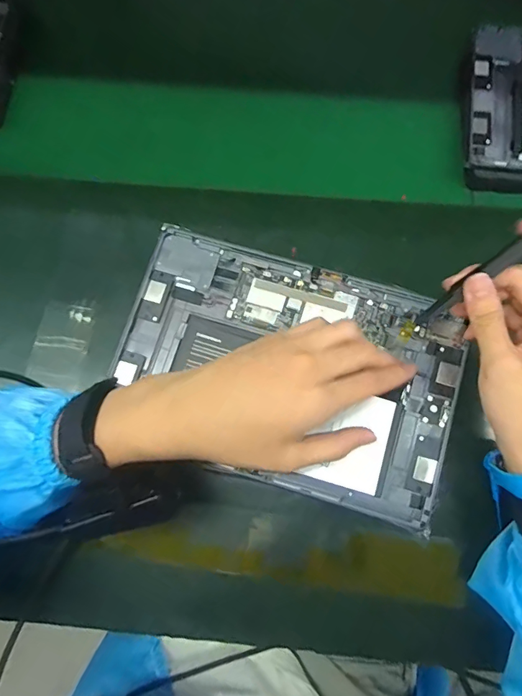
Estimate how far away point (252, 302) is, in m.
0.323
